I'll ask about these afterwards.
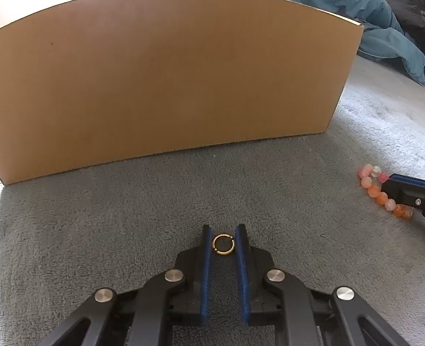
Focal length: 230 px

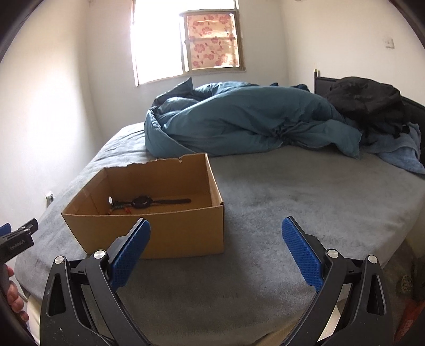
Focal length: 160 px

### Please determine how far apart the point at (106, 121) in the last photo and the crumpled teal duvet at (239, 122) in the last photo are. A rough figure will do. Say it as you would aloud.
one hundred ninety-seven centimetres

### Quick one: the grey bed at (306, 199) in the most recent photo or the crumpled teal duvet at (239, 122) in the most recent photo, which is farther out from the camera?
the crumpled teal duvet

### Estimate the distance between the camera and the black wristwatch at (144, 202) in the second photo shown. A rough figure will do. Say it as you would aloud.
thirty-nine centimetres

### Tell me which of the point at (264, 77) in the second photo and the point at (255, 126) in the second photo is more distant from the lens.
the point at (264, 77) in the second photo

